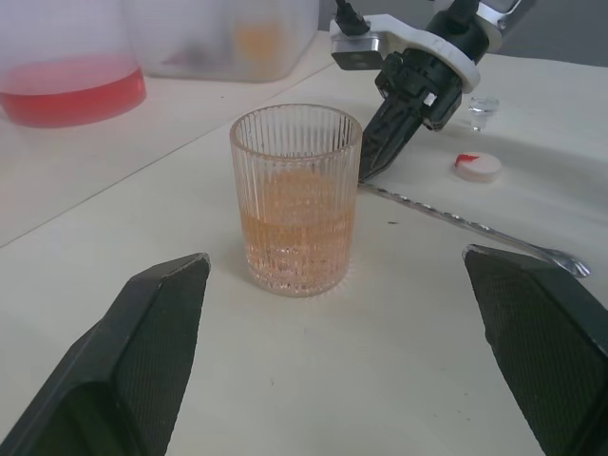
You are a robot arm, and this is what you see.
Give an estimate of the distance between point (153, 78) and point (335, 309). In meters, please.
Roughly 0.48 m in a straight line.
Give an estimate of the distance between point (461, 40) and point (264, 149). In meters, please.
Roughly 0.17 m in a straight line.
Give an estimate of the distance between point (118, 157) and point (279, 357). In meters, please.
Roughly 0.28 m in a straight line.
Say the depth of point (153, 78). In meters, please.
Approximately 0.55 m.
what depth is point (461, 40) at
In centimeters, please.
Point (461, 40) sits about 27 cm away.
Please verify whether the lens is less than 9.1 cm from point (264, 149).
No
